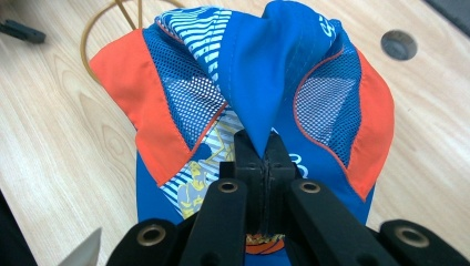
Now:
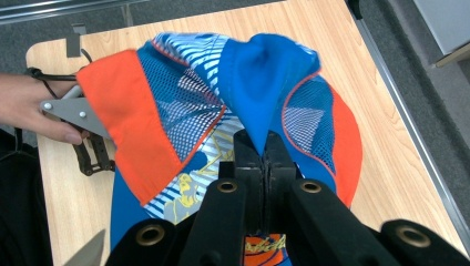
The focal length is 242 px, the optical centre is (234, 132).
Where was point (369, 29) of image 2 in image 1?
out of view
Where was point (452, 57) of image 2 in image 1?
out of view
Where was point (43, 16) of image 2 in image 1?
out of view
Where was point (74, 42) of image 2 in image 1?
out of view
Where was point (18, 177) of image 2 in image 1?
out of view
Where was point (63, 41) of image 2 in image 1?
out of view
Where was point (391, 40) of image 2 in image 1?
out of view
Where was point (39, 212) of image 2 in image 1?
out of view
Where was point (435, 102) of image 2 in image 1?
out of view
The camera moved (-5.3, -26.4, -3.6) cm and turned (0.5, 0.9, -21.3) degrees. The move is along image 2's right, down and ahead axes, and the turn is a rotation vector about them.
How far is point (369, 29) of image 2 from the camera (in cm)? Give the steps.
Same point in image 1: out of view, so can't triangulate
Estimated depth ≈ 127.1 cm
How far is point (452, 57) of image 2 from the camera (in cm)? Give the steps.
Same point in image 1: out of view, so can't triangulate
Estimated depth ≈ 117.8 cm
